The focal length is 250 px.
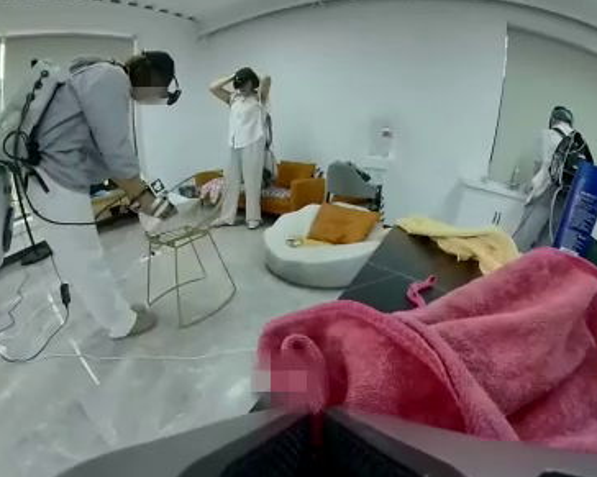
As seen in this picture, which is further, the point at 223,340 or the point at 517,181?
the point at 517,181

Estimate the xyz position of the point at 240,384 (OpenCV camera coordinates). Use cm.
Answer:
(-26.8, 63.1, 96.0)

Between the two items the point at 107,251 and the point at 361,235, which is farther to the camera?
the point at 107,251

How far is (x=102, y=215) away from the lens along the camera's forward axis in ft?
9.891

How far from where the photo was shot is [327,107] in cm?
300.4

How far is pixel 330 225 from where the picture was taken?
1.984 meters

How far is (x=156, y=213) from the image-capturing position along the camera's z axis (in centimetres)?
104.8

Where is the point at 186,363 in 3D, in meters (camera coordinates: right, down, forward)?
(-0.556, 0.583, 1.054)

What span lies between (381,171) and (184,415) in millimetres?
2669

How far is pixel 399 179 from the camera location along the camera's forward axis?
9.149ft

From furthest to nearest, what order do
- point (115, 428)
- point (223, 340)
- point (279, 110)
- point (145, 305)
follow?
point (279, 110)
point (145, 305)
point (223, 340)
point (115, 428)

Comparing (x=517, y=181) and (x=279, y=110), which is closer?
(x=517, y=181)

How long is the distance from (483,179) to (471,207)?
58.4 centimetres

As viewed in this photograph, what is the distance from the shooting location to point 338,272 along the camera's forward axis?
1635 mm

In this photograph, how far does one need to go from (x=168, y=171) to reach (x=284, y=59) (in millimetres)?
2435

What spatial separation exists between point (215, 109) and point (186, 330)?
3826 millimetres

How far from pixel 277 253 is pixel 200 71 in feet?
12.836

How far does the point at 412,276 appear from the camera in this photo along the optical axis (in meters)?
0.260

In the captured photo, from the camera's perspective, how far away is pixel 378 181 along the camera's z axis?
262.7 cm

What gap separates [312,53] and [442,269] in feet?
11.629

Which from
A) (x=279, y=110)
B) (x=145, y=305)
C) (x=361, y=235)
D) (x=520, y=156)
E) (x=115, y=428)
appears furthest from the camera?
(x=279, y=110)

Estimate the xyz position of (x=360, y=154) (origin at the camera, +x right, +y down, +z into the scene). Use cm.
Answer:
(73.1, -103.7, 296.3)

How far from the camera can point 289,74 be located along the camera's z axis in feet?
10.229
